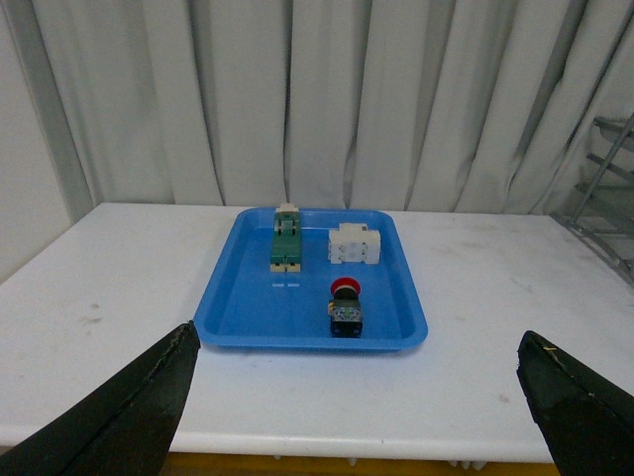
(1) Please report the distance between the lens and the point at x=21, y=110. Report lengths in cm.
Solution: It's 57.4 cm away.
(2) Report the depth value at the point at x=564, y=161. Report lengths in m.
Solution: Estimated at 0.678 m.
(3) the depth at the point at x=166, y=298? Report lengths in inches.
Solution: Around 20.8 in.
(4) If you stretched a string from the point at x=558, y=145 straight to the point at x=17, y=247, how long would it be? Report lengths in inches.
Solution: Close to 34.5 in.
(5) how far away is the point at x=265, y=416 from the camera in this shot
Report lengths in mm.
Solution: It's roughly 379 mm from the lens.
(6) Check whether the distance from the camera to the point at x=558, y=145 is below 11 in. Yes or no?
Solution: no
